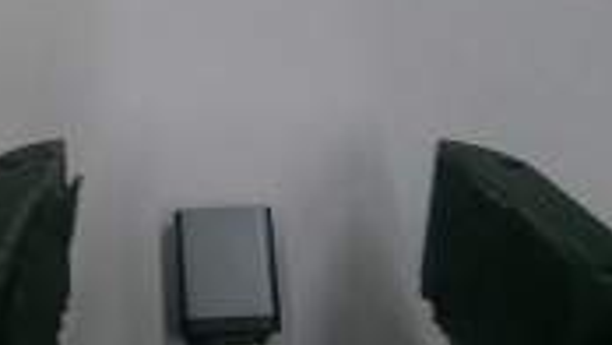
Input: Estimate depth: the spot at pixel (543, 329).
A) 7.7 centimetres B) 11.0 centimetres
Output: A)
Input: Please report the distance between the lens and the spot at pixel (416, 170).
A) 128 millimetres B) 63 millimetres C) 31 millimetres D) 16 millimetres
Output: A)
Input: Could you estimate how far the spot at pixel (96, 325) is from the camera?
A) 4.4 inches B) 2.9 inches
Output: A)
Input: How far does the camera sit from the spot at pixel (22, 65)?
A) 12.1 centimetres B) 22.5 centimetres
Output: A)
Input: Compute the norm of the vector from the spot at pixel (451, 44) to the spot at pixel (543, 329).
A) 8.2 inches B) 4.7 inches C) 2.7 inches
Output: C)
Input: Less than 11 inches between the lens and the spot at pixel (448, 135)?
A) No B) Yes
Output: B)
